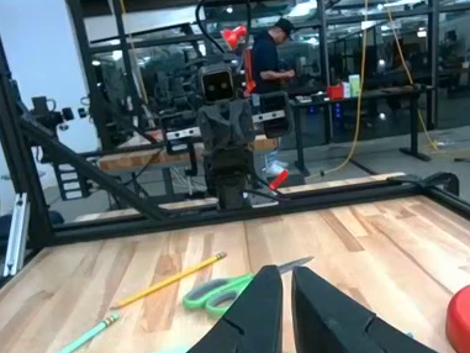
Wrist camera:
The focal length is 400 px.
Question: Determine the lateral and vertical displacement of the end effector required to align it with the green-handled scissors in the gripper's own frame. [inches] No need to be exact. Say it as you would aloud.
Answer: two inches left, eight inches down

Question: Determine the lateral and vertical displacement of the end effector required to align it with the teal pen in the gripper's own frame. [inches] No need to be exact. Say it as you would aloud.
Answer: seven inches left, nine inches down

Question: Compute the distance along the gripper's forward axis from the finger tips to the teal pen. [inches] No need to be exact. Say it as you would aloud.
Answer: twelve inches

